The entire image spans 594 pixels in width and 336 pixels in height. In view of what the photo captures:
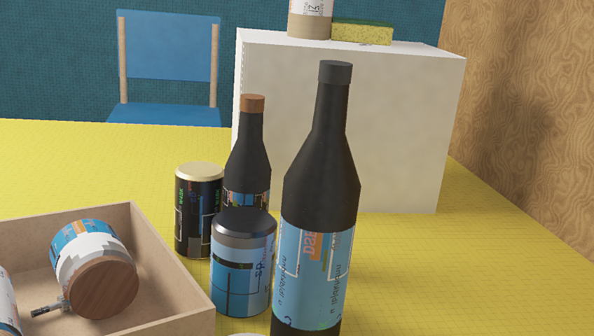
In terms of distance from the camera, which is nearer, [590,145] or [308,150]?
[308,150]

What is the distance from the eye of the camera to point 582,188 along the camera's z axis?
80.3cm

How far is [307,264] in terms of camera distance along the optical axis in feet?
1.571

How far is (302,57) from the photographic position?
0.766m

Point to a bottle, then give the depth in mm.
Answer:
[318,218], 461 mm

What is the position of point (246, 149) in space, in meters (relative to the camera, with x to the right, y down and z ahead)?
(-0.061, -0.023, 0.612)

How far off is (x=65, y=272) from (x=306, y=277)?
252 mm

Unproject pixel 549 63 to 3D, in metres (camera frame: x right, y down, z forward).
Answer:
(0.444, -0.184, 0.887)

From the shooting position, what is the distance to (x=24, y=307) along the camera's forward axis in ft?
1.817

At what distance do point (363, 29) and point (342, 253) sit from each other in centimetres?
50.6

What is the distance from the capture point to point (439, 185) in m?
0.881

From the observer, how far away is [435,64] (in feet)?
2.629

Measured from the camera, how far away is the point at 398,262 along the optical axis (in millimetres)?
728

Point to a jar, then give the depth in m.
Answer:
[94, 269], 0.513 m

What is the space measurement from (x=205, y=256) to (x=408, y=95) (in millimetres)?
407

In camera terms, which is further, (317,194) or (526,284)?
(526,284)

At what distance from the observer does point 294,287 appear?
492 millimetres

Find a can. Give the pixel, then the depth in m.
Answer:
(196, 207), 0.651 m

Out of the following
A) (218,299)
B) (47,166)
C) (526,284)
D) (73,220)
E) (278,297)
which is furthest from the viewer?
(47,166)

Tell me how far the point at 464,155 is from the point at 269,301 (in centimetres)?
73.3
